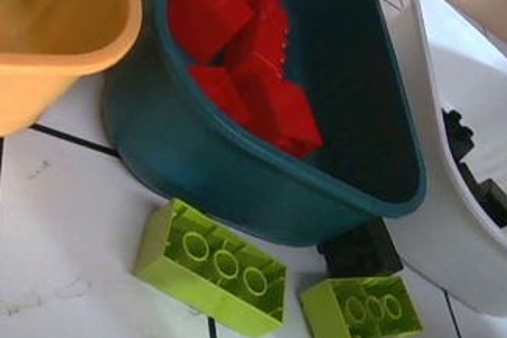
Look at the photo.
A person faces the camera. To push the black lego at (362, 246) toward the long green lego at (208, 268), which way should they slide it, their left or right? right
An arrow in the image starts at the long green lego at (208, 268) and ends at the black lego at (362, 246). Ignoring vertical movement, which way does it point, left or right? right
